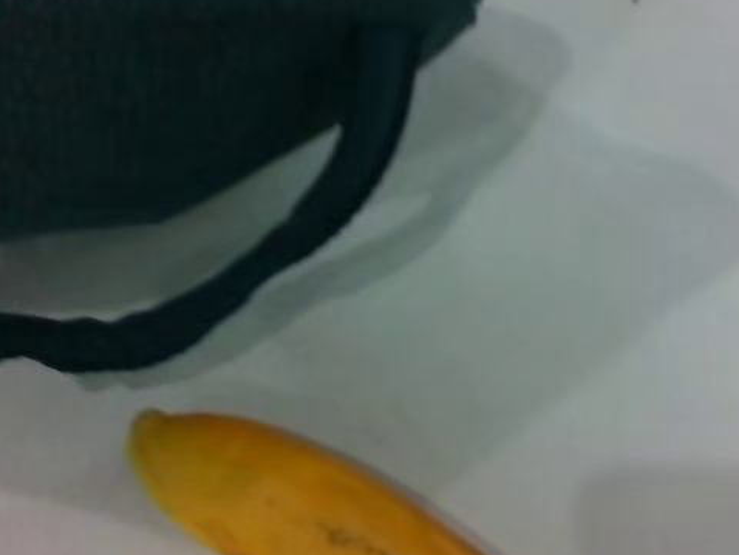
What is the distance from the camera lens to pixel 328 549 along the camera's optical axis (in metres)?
0.211

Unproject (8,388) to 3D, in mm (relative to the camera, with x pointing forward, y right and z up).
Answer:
(265, -101, -31)

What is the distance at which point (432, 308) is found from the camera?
27.5 centimetres

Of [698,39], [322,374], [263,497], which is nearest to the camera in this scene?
[263,497]

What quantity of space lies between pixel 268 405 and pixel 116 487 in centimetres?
4.5

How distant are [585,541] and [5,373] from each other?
16.6 centimetres

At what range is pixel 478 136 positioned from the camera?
30.9cm

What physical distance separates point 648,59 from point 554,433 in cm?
14.5

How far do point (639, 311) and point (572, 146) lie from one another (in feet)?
0.207

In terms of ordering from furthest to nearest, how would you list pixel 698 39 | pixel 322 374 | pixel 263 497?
1. pixel 698 39
2. pixel 322 374
3. pixel 263 497

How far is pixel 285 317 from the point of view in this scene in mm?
273

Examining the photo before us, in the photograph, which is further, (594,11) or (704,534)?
(594,11)

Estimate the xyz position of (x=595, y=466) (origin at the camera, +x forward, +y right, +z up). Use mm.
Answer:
(250, 61, -51)

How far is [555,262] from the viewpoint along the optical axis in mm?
284

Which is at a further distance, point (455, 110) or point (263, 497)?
point (455, 110)

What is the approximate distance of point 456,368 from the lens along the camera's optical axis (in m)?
0.265

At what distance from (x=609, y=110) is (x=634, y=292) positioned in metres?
0.071

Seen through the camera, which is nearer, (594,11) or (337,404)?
(337,404)

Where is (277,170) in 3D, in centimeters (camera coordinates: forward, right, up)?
(30.1, -2.9, 3.4)

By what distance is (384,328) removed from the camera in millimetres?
272

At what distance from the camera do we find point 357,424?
255 mm

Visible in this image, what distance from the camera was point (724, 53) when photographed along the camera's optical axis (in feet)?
1.074

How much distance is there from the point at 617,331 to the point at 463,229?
0.184 ft
